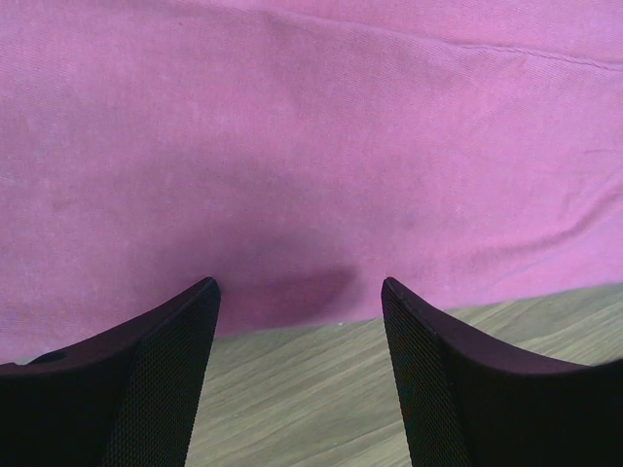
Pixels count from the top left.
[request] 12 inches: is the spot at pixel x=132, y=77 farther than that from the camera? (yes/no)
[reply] No.
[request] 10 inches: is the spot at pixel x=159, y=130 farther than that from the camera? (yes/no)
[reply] No.
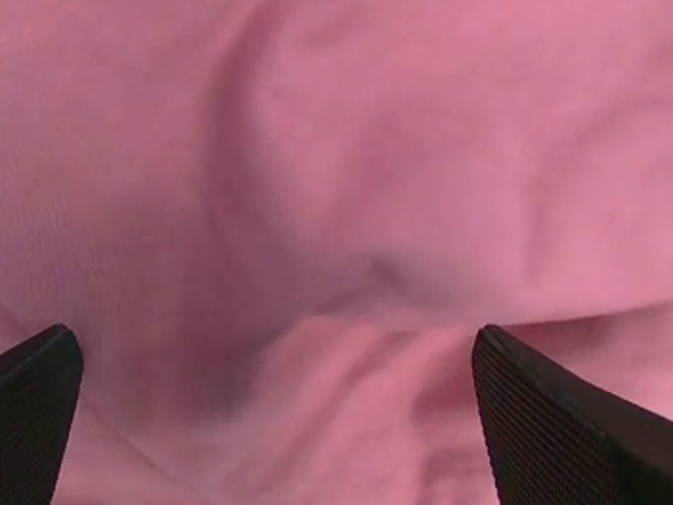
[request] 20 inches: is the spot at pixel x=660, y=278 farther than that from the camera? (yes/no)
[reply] No.
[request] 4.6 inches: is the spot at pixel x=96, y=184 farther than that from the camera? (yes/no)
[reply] Yes.
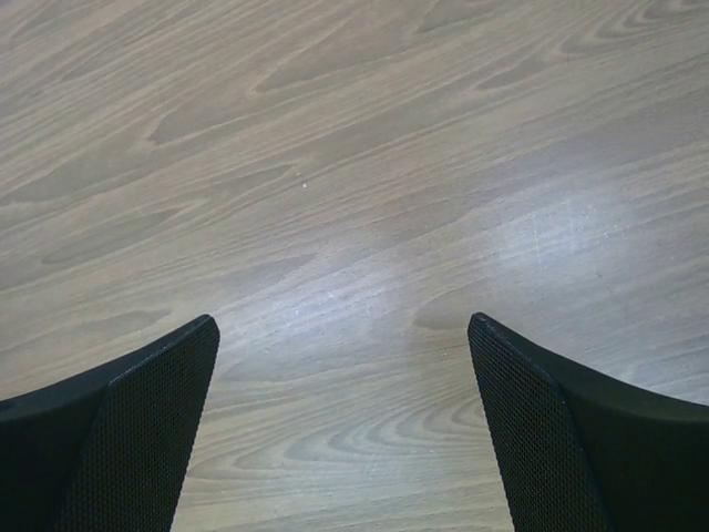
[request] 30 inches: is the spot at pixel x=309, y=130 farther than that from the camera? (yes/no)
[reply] No.
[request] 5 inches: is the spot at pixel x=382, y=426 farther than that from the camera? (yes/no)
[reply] Yes.
